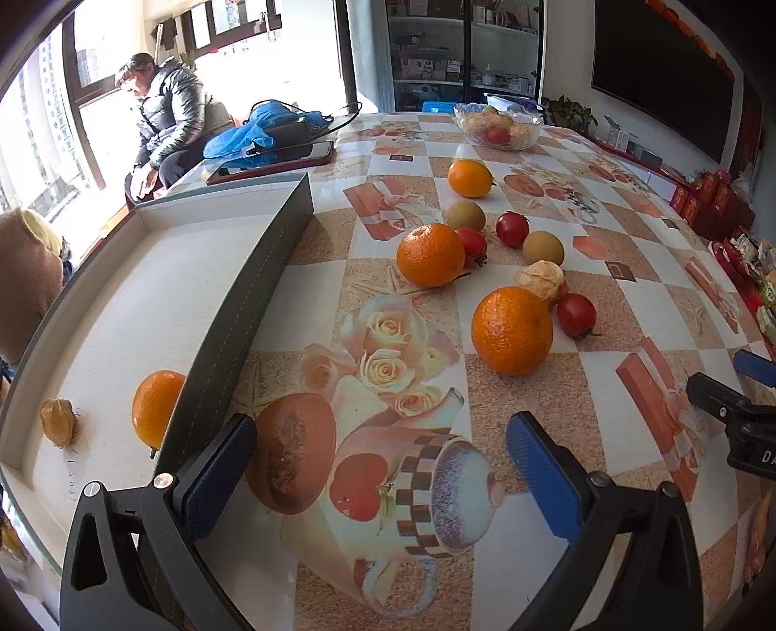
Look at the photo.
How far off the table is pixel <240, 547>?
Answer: 0 mm.
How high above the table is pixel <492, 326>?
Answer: 25 mm.
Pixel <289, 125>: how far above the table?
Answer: 35 mm.
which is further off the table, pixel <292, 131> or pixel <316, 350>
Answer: Pixel <292, 131>.
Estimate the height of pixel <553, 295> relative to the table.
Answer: 16 mm.
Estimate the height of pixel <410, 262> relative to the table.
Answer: 20 mm.
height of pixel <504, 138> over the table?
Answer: 21 mm.
